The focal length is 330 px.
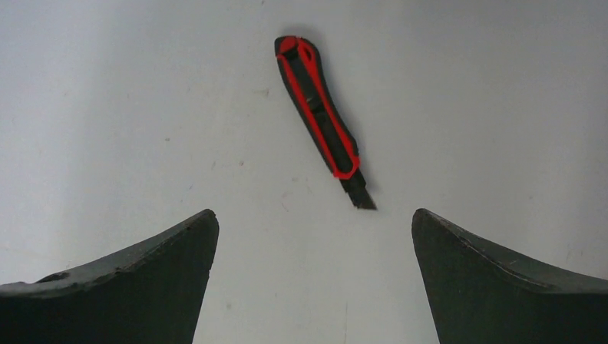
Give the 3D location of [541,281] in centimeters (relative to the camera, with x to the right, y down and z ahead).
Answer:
(4.9, 2.3, 6.6)

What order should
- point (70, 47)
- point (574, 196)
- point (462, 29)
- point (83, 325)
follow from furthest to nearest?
point (70, 47), point (462, 29), point (574, 196), point (83, 325)

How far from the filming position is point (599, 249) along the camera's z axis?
0.26 m

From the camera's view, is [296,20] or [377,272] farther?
[296,20]

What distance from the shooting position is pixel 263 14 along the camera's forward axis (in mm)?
329

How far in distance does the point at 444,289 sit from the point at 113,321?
3.75 inches

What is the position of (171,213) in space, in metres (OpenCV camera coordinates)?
(-0.130, 0.041, 0.328)

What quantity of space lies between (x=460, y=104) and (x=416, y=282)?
0.16 m

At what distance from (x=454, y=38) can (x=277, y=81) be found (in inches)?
6.59

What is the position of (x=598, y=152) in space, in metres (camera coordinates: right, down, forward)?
(0.247, -0.016, 0.266)

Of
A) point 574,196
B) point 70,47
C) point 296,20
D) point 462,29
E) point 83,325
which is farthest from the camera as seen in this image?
point 70,47

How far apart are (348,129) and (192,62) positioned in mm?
173

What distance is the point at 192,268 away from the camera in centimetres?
11.8

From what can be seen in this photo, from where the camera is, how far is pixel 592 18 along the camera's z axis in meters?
0.28

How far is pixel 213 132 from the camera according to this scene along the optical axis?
0.33 metres

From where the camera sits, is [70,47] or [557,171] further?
[70,47]

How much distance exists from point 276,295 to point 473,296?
0.24m

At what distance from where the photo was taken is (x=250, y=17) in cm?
33.1

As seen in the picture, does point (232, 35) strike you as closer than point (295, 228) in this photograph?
No

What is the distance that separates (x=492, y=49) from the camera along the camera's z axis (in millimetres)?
288

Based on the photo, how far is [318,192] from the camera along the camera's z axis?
11.98 inches

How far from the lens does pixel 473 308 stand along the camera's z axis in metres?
0.09

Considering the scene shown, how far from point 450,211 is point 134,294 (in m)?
0.26
